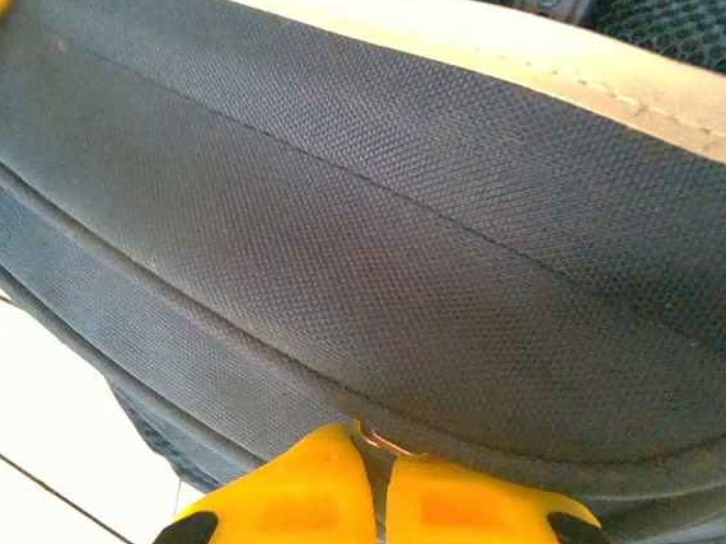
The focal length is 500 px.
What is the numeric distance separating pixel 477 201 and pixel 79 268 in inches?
3.49

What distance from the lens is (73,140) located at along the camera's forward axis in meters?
0.111

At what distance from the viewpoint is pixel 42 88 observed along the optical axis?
0.117 metres

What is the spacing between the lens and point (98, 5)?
0.369ft

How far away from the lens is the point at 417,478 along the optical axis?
0.233ft

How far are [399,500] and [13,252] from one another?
115 millimetres

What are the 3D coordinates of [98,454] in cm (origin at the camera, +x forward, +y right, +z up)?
(27.5, -14.6, -10.1)

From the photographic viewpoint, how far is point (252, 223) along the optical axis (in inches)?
3.61

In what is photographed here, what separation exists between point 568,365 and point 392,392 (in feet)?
0.091

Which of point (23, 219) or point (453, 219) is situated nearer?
point (453, 219)

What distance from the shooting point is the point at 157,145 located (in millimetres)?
102

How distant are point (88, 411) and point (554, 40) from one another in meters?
0.294

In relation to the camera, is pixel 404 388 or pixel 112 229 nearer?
pixel 404 388

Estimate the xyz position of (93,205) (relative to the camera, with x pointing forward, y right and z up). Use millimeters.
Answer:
(106, -57, 14)

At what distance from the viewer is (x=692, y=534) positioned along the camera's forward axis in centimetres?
8.1

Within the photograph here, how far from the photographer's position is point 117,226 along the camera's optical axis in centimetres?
10.3

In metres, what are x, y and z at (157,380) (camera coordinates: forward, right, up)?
(0.109, -0.045, -0.024)

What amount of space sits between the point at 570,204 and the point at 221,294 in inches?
2.42

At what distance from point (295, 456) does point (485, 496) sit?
0.029 metres

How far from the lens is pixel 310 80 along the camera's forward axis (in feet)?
0.291

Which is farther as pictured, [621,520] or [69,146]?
[69,146]
